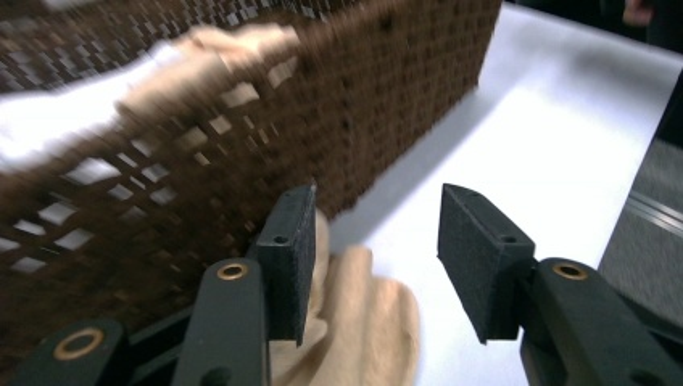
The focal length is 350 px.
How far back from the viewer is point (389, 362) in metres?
0.17

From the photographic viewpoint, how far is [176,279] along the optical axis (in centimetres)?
14.1

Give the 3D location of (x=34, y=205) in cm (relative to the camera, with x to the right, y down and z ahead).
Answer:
(-7.8, 0.3, 8.8)

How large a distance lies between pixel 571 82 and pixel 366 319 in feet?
1.07

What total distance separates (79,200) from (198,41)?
0.25m

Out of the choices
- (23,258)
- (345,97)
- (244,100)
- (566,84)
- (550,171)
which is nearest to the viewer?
(23,258)

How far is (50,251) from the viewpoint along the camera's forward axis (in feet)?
0.32

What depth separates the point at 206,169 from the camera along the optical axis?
12.4 cm

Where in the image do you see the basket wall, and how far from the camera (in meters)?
(242, 145), 0.131 meters

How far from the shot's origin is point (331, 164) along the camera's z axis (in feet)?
0.62

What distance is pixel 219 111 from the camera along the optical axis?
4.53 inches

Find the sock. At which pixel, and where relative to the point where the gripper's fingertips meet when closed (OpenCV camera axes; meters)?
(363, 320), offset (0.001, 0.056, 0.060)

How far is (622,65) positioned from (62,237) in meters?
0.49

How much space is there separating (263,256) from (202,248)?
81mm

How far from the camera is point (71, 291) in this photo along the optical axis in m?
0.11

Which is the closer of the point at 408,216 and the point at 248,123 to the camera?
the point at 248,123

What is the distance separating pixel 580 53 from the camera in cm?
38.3

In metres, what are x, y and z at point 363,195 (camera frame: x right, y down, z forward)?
(0.015, 0.002, 0.246)

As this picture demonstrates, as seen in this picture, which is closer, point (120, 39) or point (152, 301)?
point (152, 301)
